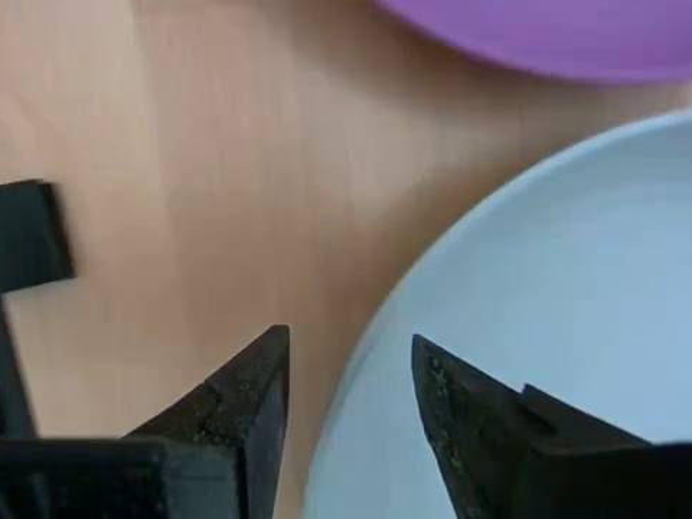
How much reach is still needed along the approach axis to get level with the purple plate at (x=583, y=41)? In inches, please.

1.2 inches.

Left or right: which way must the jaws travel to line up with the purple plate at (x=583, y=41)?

Right.

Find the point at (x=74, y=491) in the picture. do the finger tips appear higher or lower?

Higher.

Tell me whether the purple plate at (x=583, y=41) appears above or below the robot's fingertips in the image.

Above.

